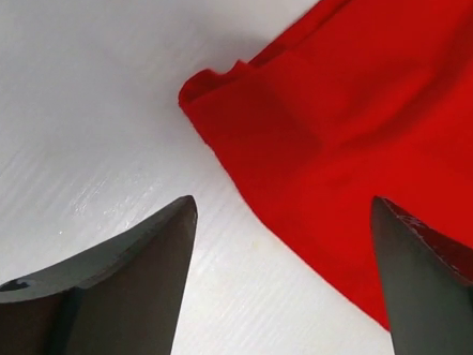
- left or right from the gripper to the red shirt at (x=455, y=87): Right.
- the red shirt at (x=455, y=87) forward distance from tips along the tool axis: 0.074 metres.
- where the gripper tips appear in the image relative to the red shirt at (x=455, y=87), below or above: Below.
